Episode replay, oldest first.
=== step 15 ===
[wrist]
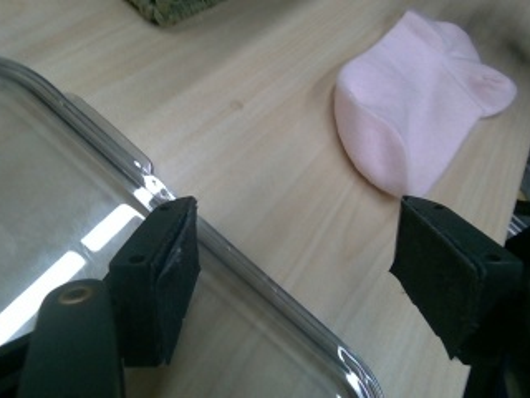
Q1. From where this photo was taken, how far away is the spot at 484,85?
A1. 244 millimeters.

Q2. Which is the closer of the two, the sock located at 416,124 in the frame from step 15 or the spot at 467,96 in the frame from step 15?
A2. The sock located at 416,124 in the frame from step 15.

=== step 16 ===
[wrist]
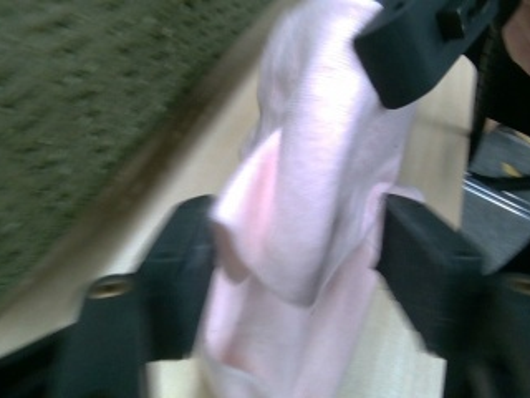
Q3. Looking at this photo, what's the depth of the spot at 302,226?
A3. 97 millimeters.

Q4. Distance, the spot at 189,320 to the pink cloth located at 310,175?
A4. 46 millimeters.

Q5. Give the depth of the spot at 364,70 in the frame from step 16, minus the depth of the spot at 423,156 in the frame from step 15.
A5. -99 millimeters.

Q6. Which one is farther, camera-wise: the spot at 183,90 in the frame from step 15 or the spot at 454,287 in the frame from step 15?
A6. The spot at 183,90 in the frame from step 15.

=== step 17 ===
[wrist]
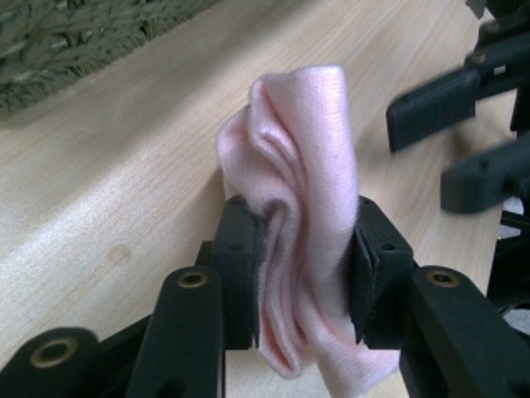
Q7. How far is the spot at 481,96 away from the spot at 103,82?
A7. 148 millimeters.

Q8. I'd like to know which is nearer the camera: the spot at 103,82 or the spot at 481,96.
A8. The spot at 103,82.

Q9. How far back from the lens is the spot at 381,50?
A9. 216 millimeters.

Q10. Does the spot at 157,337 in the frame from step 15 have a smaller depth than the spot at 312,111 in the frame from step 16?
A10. Yes.

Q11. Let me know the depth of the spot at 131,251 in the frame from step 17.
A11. 106 millimeters.

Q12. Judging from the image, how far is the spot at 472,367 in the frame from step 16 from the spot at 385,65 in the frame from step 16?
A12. 66 millimeters.

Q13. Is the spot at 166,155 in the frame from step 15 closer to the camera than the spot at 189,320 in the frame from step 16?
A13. No.

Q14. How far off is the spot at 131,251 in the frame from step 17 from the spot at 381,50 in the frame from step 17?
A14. 188 millimeters.

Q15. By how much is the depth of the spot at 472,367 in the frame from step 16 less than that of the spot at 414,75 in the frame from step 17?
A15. 161 millimeters.

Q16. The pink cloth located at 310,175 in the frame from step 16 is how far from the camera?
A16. 93 millimeters.

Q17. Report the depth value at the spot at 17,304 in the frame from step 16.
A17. 151 millimeters.

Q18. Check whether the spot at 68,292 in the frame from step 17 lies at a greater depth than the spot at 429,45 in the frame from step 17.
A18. No.

